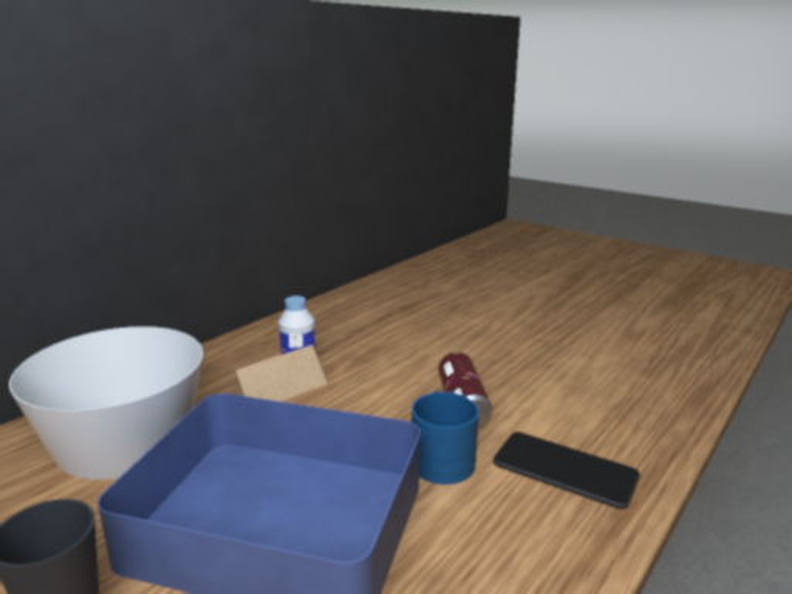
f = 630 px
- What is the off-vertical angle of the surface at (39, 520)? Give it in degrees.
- 7 degrees
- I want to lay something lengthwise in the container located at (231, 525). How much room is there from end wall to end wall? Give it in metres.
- 0.267 m
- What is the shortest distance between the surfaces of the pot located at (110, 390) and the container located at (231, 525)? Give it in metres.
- 0.018 m
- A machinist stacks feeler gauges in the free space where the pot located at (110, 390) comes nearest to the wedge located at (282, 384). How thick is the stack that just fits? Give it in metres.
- 0.061 m
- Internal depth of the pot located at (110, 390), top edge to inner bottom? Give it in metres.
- 0.108 m
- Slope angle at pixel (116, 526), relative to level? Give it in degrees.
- 90 degrees
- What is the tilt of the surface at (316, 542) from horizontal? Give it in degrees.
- 0 degrees
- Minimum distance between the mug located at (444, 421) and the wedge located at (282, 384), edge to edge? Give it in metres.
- 0.197 m
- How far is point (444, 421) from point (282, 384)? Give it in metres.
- 0.258 m
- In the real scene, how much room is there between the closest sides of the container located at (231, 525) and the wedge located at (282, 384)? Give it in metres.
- 0.077 m
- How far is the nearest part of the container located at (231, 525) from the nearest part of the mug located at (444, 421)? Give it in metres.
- 0.007 m
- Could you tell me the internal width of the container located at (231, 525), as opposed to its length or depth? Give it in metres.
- 0.219 m
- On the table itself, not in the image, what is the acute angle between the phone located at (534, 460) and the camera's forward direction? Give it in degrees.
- 59 degrees
